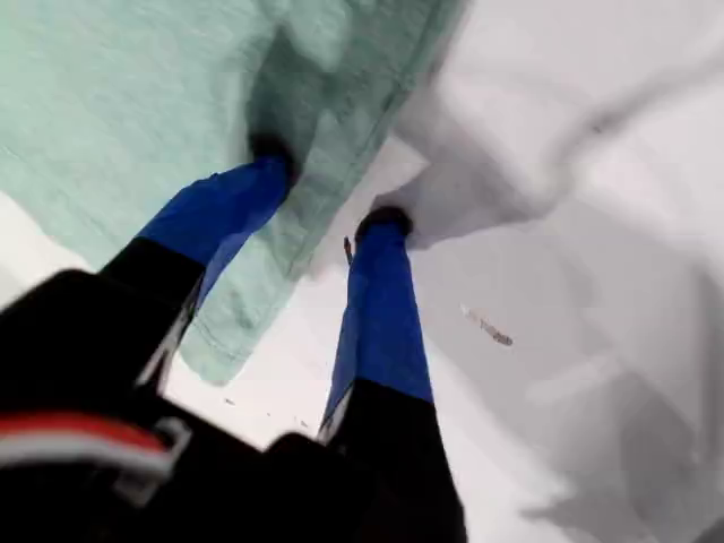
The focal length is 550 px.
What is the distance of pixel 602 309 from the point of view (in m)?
0.13

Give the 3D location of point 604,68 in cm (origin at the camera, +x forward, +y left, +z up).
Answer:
(10.2, -4.5, 3.7)

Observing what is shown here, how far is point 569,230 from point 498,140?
0.02 m

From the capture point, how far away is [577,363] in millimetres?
143

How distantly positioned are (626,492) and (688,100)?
0.12m

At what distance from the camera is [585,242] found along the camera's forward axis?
0.391ft

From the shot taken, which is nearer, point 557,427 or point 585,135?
point 585,135

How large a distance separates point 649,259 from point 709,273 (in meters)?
0.01

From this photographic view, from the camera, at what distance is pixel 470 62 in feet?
0.37

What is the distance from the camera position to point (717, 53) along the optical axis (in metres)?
0.09

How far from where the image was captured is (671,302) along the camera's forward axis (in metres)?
0.12

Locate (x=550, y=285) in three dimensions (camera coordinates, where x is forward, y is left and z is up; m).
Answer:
(0.130, -0.045, -0.003)

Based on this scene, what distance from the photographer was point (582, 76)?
10.5cm

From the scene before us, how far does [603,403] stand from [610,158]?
7.1 centimetres

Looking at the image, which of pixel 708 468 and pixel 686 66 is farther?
pixel 708 468

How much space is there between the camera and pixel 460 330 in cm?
15.4

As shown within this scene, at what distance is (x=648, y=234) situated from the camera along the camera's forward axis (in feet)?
0.37

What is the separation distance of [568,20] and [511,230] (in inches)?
1.73

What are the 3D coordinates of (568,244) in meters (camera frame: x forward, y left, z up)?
(0.122, -0.046, 0.006)

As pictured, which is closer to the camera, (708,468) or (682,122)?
(682,122)

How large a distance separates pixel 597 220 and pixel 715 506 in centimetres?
10.0
